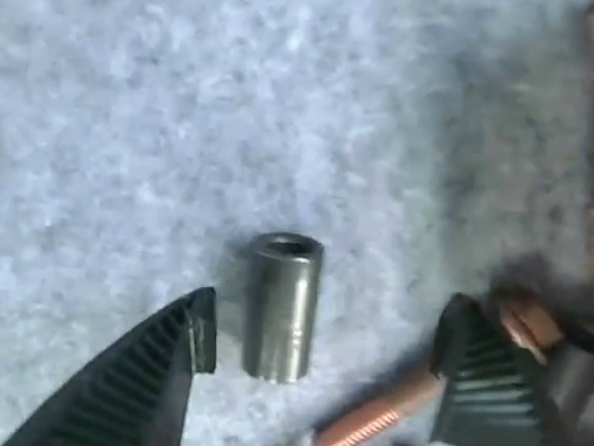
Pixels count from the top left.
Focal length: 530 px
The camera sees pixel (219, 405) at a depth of 6 in.
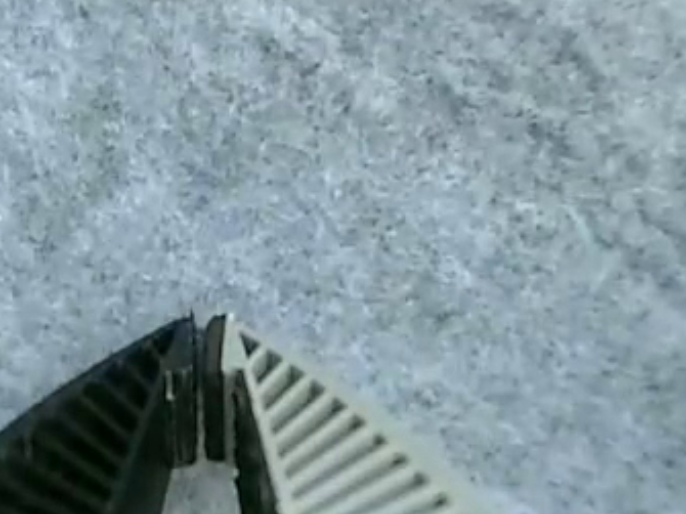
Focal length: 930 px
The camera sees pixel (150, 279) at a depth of 5 in.
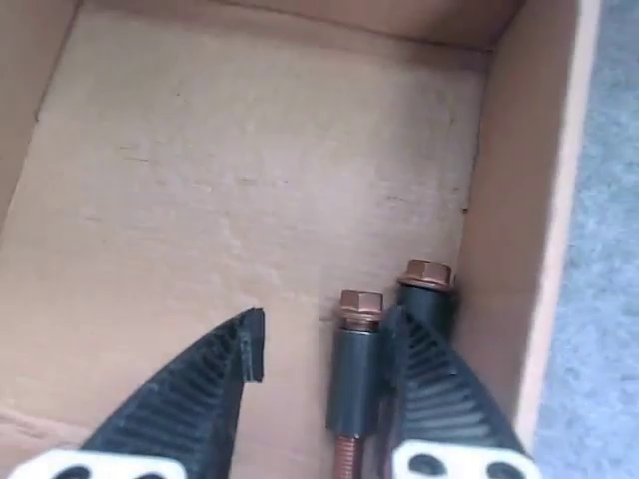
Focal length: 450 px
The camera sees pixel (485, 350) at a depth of 5 in.
